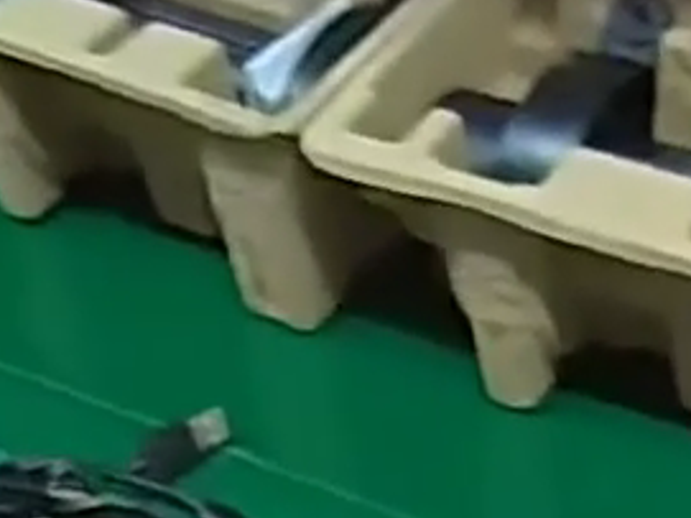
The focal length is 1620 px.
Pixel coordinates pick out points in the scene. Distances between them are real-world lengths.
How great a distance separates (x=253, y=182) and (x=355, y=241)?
61mm

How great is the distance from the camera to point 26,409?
0.716 metres

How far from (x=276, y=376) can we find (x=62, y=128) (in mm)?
126

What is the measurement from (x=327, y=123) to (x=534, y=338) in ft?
0.323

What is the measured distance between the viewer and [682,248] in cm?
45.9

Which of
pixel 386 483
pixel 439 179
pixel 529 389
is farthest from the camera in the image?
pixel 386 483

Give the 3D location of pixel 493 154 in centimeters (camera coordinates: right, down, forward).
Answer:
(4.7, -3.3, 51.5)

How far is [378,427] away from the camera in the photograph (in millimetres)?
613

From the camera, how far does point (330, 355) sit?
2.022ft

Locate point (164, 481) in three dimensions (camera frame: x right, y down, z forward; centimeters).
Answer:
(-6.1, 7.5, 56.2)

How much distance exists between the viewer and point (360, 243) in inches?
23.76

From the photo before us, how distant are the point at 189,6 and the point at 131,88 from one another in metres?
0.112

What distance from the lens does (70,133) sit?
0.635 meters

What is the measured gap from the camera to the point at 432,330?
604 mm

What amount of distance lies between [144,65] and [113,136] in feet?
0.265

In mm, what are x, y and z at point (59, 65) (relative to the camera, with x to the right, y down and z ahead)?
(-98, -67, 567)

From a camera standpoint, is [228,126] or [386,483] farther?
[386,483]

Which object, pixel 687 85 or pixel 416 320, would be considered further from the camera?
pixel 416 320

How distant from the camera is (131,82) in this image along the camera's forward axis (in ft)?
1.812

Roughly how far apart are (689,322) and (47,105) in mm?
256

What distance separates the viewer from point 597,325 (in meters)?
0.569

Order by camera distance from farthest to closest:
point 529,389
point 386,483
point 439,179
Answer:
point 386,483 > point 529,389 > point 439,179
